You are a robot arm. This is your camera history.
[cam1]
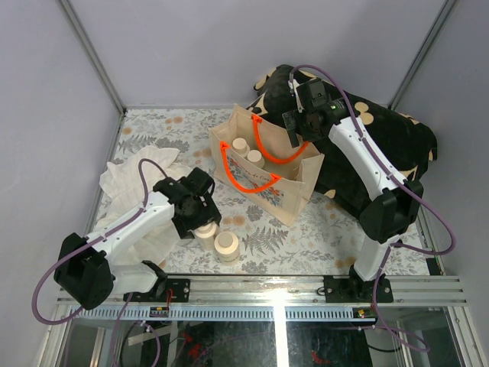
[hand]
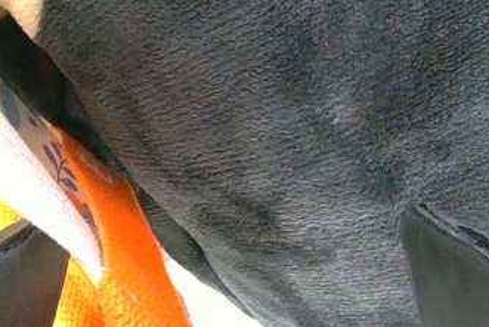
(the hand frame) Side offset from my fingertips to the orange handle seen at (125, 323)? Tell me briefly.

2.7 cm left to line up with the orange handle seen at (125, 323).

